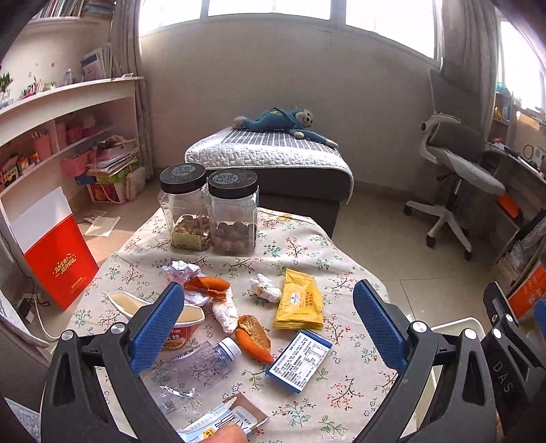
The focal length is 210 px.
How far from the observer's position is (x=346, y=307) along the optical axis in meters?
0.342

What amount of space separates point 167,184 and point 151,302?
213 mm

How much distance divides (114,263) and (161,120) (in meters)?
1.124

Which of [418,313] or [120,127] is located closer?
[418,313]

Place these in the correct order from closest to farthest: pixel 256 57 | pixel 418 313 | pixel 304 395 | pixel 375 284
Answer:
1. pixel 304 395
2. pixel 375 284
3. pixel 418 313
4. pixel 256 57

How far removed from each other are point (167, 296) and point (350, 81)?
4.298ft

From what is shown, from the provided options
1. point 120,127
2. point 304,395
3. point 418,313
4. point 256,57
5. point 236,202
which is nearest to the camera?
point 304,395

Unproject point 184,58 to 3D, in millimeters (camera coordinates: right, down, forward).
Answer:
(-500, -993, 878)

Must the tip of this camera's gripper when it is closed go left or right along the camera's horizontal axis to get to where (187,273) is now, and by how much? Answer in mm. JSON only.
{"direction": "left", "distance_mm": 125}

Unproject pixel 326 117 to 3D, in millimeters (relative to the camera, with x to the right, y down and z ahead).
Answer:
(335, -631, 1081)

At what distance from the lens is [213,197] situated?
363mm

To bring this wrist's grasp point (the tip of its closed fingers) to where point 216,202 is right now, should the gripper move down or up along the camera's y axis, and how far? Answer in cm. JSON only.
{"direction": "up", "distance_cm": 7.5}

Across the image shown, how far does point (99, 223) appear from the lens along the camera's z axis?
88.8 cm

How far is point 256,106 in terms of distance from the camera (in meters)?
1.073

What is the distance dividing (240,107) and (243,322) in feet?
3.764

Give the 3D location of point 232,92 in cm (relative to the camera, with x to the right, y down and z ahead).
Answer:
(-20.6, -76.4, 102.3)

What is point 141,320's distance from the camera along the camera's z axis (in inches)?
2.78

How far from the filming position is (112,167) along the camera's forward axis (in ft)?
2.901

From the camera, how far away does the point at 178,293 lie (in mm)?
101

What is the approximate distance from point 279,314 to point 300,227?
244 mm

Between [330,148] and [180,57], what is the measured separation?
3.458ft

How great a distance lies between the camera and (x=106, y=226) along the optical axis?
880mm

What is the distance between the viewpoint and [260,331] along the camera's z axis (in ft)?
0.960

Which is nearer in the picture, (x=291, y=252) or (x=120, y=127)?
(x=291, y=252)

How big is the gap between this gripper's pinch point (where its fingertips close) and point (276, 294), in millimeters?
225

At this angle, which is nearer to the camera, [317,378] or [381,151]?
[317,378]

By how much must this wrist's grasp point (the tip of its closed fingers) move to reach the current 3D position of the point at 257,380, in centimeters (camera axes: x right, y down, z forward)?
(-1.5, 18.1, 10.4)
